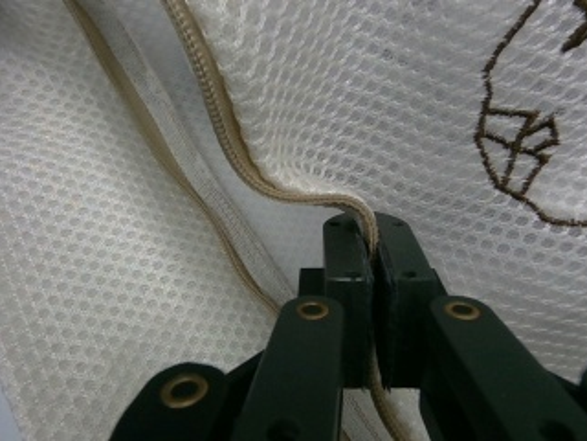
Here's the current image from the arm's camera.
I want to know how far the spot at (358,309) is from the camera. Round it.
8 centimeters.
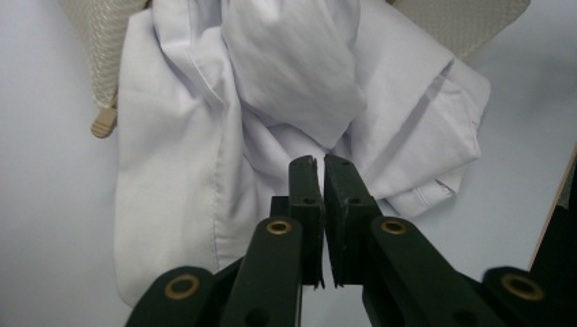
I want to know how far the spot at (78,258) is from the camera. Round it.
16 centimeters.
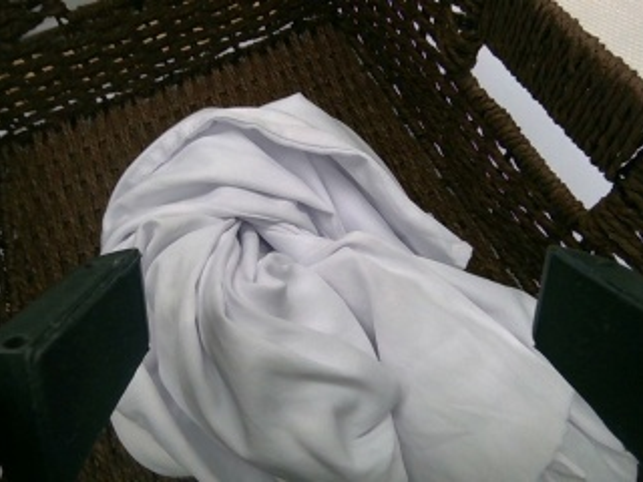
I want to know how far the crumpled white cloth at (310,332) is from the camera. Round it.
12 centimeters.
